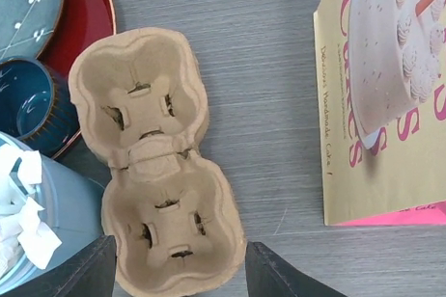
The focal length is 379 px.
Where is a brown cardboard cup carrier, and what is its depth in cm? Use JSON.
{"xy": [154, 166], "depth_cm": 28.8}
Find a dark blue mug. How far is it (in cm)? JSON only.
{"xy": [25, 99], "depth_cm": 37.0}
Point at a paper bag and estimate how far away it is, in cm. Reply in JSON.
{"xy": [405, 99], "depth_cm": 21.1}
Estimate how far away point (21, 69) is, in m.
0.334
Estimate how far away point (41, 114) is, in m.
0.374
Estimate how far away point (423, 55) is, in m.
0.196
